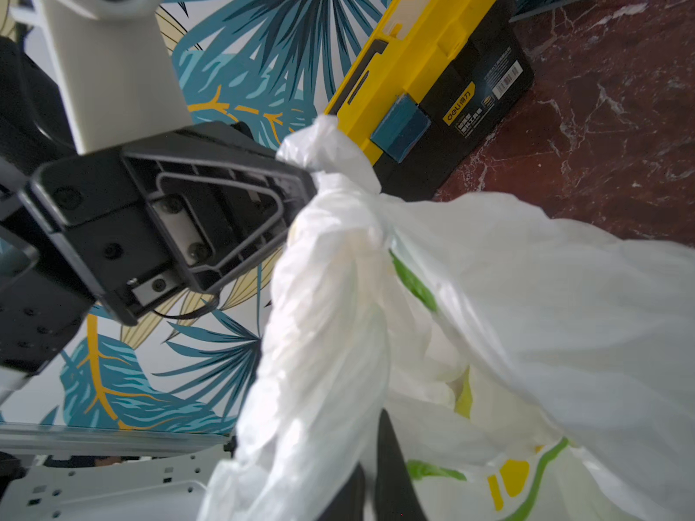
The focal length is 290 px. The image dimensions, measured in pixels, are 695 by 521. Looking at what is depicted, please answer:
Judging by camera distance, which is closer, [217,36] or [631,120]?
[631,120]

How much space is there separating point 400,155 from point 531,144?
169 millimetres

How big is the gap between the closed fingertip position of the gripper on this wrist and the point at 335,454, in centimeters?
2.9

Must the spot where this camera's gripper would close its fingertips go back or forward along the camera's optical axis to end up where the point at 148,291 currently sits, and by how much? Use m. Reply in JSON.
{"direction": "forward", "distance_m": 0.044}

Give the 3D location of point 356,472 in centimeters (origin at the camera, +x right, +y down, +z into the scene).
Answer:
(0.2, 4.6, 6.8)

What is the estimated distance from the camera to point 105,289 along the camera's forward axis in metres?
0.127

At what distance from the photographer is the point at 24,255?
0.178m

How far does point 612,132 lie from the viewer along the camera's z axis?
291 millimetres

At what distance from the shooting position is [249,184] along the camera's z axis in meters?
0.106

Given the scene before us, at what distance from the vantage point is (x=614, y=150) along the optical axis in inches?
11.19

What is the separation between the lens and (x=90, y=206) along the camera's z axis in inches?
4.55

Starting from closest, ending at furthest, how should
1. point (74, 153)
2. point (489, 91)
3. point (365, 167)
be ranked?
point (365, 167)
point (74, 153)
point (489, 91)

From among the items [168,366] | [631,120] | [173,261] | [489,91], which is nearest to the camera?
[173,261]

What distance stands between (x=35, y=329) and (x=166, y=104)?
15.6 cm

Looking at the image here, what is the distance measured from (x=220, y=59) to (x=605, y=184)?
0.566 meters

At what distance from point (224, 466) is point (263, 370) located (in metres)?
0.028

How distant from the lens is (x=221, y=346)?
2.209 ft

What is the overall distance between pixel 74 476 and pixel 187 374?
1.148 feet

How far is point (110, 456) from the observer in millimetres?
626

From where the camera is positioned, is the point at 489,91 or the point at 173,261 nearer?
the point at 173,261

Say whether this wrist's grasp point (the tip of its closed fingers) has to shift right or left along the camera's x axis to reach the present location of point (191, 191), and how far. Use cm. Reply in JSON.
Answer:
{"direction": "left", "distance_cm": 7.1}

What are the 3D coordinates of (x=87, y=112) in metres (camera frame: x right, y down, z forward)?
(-0.101, -0.054, 0.121)

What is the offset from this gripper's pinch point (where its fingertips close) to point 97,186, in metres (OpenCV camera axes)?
(-0.101, -0.075, 0.021)

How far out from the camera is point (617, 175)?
10.87 inches

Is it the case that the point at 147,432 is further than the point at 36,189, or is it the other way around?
the point at 147,432

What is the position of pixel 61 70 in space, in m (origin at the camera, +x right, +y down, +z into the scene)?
(-0.105, -0.065, 0.114)

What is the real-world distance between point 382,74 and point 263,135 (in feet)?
0.913
